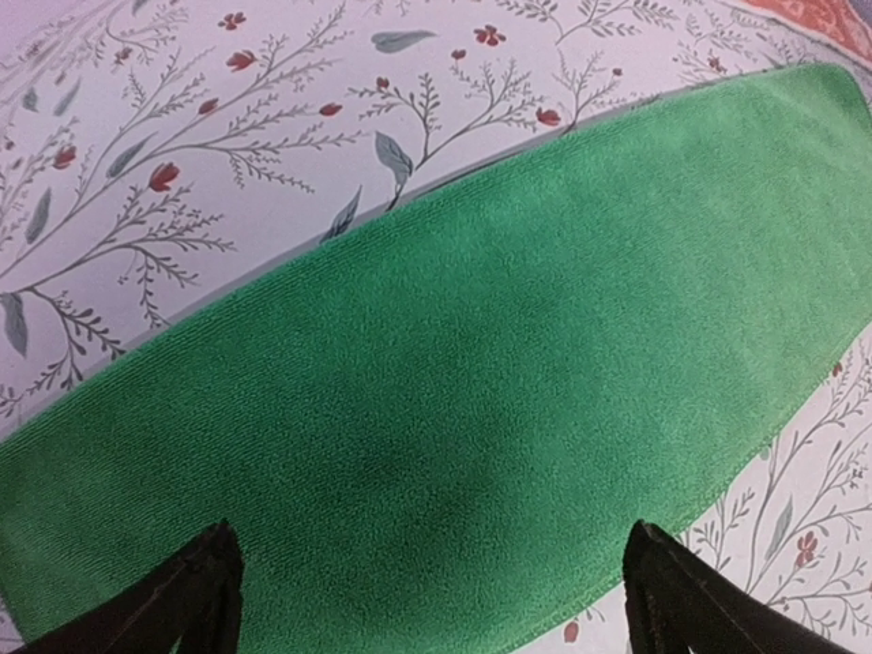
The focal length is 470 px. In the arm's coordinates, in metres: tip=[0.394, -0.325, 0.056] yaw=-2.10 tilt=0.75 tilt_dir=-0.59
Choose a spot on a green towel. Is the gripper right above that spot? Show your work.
Green towel: at (433, 416)
Going straight down, the gripper lands at: (426, 529)
Offset right in the picture ≈ 0.002 m
Offset up in the picture ≈ 0.036 m
Picture right, in the arm's axes = (cos(yaw), sin(yaw)) = (cos(-2.10), sin(-2.10)) = (-0.505, -0.863)
Picture up, in the arm's axes = (-sin(yaw), cos(yaw)) = (0.863, -0.505)
Move = offset right × picture right + offset up × picture up = 0.002 × (-0.505, -0.863) + 0.036 × (0.863, -0.505) = (0.030, -0.020) m
Goal = tip + move = (0.394, -0.325) + (0.030, -0.020) = (0.424, -0.345) m
Distance to move = √(0.030² + (-0.020)²) = 0.036 m
Lined up (within 0.02 m)? 0.036 ≥ 0.02, so no
